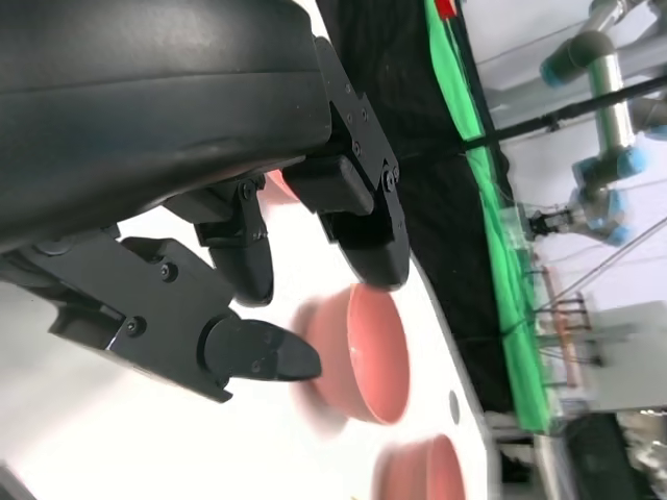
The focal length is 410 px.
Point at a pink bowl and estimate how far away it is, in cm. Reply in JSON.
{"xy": [373, 349], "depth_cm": 39.7}
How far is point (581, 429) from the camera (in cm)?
143.3
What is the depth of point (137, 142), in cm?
5.7
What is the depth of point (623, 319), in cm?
167.1
